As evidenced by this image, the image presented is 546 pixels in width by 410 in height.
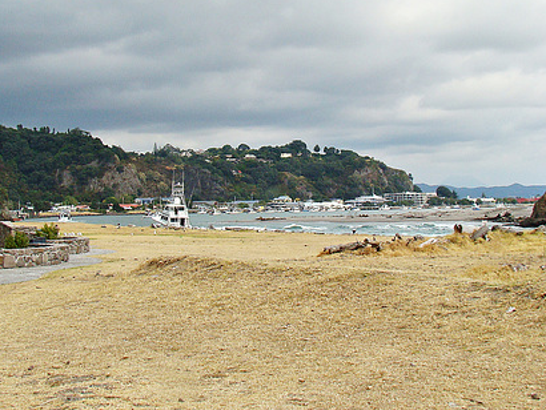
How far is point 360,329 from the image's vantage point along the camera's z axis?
751cm

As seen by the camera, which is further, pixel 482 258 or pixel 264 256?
pixel 264 256

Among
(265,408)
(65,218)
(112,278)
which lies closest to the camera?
(265,408)

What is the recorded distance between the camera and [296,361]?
6.44m

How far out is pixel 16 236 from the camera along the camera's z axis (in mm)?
18323

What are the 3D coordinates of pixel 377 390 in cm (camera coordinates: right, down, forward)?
(86, 153, 530)

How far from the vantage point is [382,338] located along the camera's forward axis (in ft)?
23.1

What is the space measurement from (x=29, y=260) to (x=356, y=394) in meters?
14.1

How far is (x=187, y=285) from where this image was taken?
443 inches

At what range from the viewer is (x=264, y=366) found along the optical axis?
248 inches

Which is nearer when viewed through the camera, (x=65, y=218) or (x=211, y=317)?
(x=211, y=317)

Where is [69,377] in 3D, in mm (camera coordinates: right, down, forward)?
(-1924, 1628, 6054)

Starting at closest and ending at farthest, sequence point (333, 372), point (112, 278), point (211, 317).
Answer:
point (333, 372), point (211, 317), point (112, 278)

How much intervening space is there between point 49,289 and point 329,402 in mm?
8531

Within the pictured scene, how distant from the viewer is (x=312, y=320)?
8184 mm

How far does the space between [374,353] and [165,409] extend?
7.80 feet

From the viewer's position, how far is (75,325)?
340 inches

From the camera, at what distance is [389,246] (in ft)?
55.3

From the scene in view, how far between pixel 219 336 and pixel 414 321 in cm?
236

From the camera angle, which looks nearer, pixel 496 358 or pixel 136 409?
pixel 136 409

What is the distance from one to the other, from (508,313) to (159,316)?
471 centimetres

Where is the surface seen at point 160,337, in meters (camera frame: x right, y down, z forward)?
(-1.38, 1.62, 7.83)

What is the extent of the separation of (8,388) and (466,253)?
12128mm
